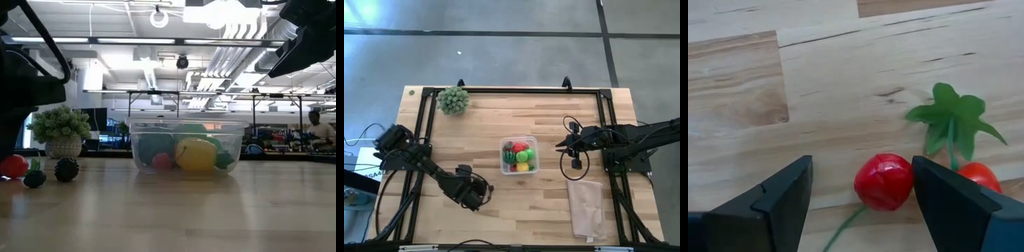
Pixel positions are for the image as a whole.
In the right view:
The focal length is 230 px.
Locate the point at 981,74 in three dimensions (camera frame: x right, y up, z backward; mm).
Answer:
(61, 25, -112)

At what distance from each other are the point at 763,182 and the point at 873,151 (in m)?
0.055

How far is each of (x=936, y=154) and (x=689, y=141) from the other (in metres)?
0.120

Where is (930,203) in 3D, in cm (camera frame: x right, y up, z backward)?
(2.9, -3.0, -8.9)

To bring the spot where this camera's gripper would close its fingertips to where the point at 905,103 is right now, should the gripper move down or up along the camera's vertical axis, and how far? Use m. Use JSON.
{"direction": "up", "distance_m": 0.031}

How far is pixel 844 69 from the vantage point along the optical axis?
10.8 centimetres

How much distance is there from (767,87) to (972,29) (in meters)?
0.102

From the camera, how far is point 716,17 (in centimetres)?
10.3

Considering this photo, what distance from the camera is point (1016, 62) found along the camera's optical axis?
0.371ft

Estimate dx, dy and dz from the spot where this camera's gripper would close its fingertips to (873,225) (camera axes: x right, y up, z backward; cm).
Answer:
(0.4, -2.9, -0.3)

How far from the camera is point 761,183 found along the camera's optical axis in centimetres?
7.3

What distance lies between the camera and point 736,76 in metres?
0.105

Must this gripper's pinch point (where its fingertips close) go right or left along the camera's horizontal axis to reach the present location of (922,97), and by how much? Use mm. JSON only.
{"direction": "right", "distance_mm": 27}

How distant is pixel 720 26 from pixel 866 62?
7.0cm

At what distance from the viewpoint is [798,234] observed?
84 millimetres

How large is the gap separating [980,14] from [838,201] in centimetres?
11.3

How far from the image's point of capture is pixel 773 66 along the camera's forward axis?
10.6 centimetres

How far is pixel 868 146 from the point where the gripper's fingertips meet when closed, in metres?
0.010

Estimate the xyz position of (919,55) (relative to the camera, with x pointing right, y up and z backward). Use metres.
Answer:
(0.030, 0.034, -0.110)

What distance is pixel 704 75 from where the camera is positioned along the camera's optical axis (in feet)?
0.340

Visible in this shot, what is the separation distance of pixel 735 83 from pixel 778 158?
4.1 cm

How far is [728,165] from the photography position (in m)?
0.107
